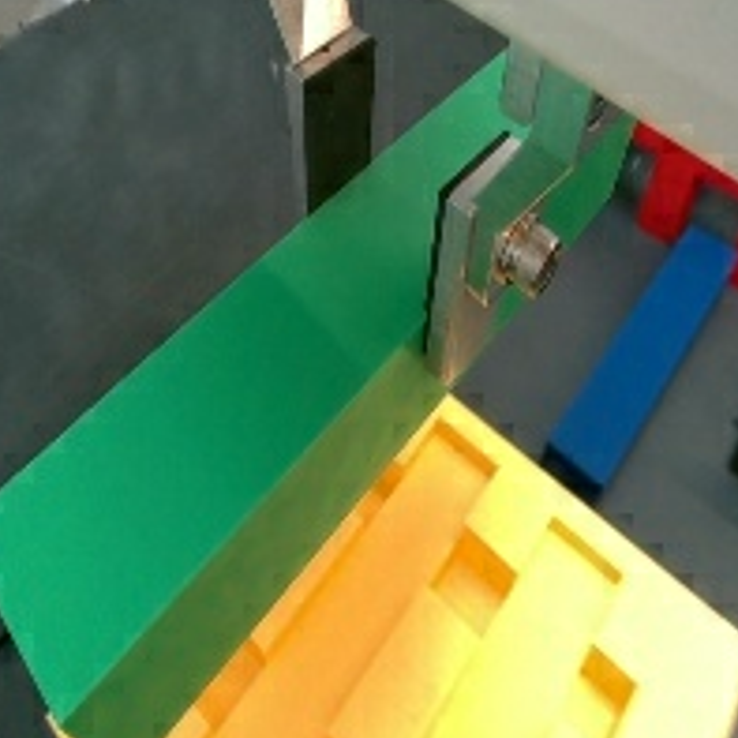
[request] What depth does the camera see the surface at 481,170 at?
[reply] approx. 11.1 centimetres
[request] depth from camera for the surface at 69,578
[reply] approx. 9.7 centimetres
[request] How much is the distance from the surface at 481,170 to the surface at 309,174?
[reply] approx. 4.7 centimetres
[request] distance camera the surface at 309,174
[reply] approx. 14.2 centimetres
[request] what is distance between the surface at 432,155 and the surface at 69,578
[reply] approx. 11.4 centimetres
